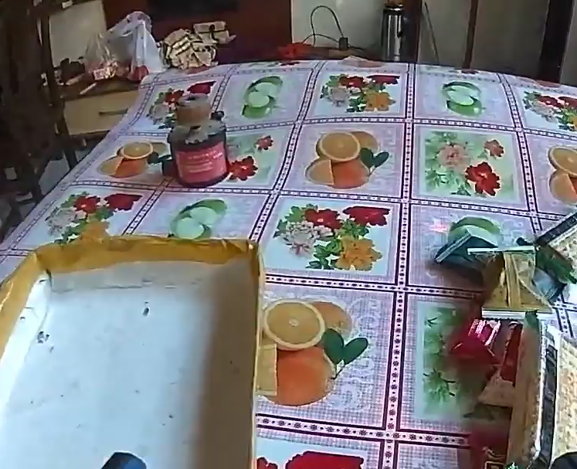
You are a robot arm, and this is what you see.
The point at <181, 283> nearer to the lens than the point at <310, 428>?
Nope.
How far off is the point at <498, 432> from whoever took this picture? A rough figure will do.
~23cm.
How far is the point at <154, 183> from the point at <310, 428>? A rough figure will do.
~32cm.
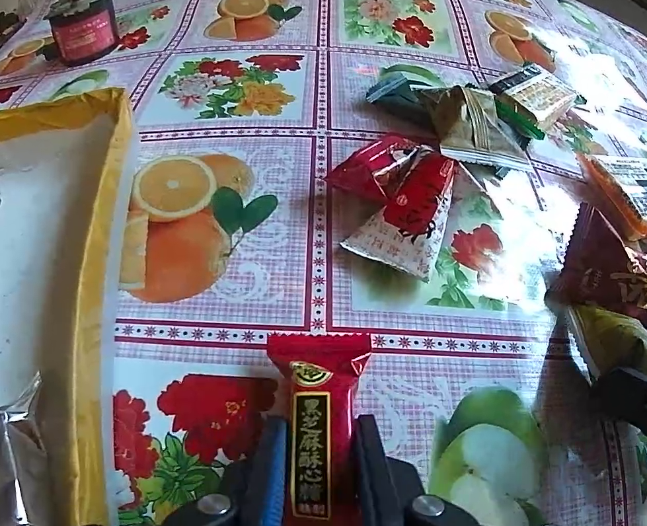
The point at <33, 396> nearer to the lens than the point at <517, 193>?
Yep.
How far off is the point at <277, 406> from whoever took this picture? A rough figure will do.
~12cm.
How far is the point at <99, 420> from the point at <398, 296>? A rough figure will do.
~11cm.
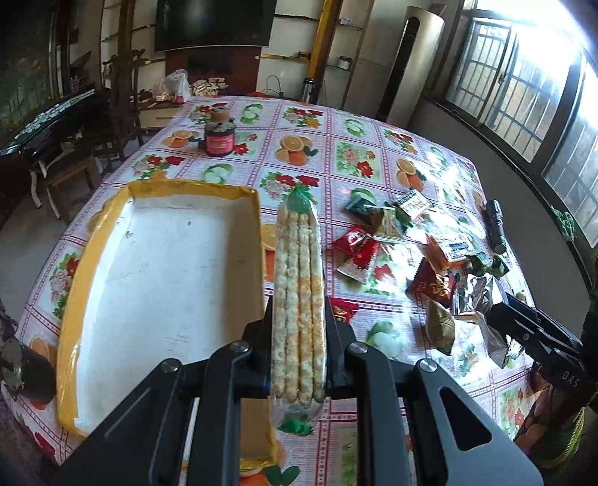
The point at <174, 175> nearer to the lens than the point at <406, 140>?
Yep.
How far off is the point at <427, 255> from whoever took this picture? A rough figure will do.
~31cm.
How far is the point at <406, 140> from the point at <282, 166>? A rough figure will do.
~34cm.
